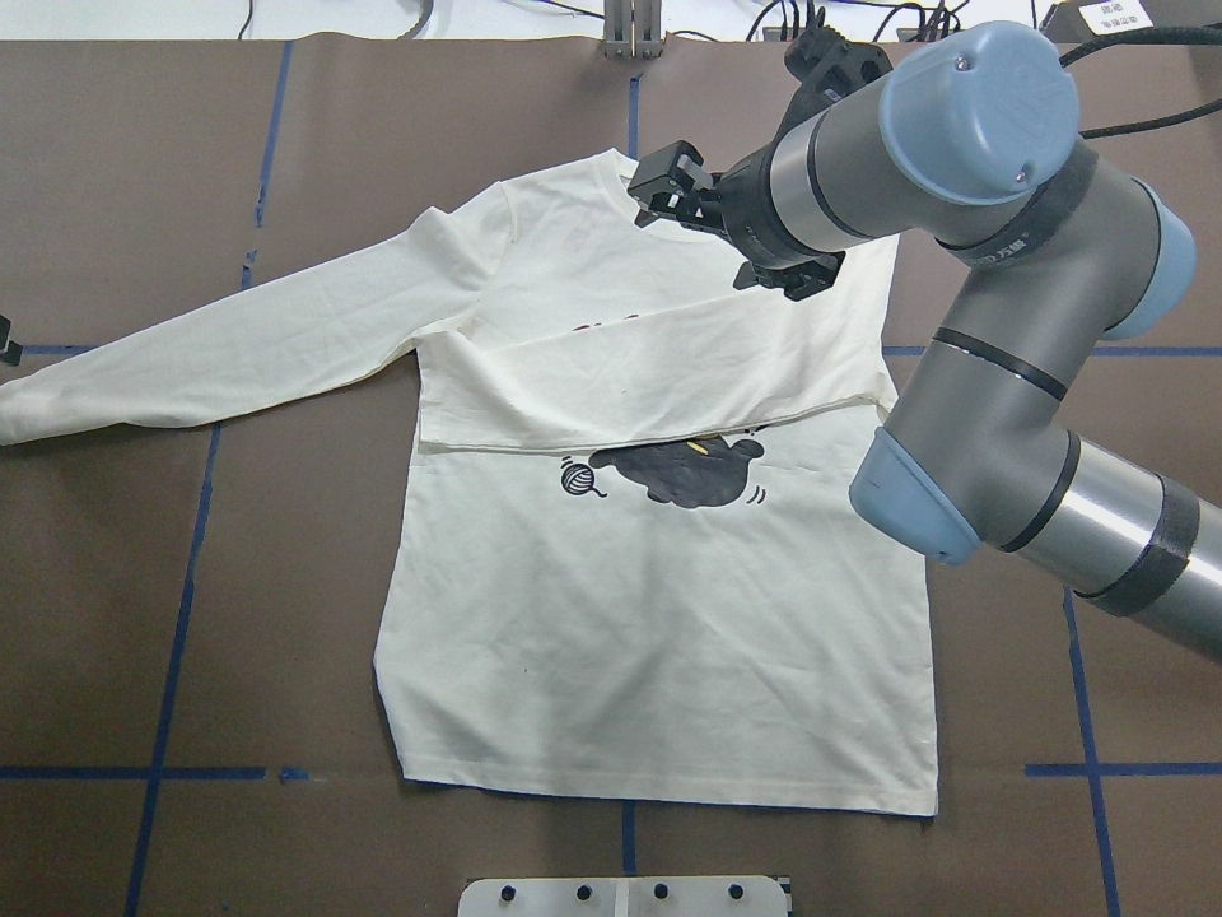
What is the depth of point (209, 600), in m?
0.80
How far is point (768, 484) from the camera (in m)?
0.85
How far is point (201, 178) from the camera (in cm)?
97.2
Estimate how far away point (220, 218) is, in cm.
94.8
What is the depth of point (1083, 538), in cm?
45.5
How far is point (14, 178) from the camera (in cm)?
97.1
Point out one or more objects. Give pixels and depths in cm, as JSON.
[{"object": "aluminium frame post", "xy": [632, 28], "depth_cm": 99.0}]
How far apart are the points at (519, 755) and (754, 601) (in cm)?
24.4
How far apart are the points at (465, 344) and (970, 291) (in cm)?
52.8
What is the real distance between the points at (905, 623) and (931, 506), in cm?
37.0
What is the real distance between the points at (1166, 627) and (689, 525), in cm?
43.1
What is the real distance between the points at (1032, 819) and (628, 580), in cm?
39.7
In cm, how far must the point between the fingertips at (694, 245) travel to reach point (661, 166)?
10.6
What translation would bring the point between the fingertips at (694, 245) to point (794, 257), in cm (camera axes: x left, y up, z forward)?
-5.5, -4.1, -13.7
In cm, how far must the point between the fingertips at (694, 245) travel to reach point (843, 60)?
18.6
